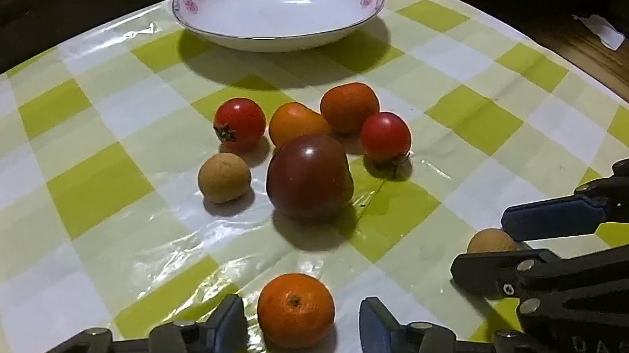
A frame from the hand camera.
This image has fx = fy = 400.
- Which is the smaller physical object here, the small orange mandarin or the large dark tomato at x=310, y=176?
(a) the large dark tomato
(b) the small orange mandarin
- (b)
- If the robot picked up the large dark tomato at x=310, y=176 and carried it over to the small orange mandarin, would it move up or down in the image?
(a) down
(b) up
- (a)
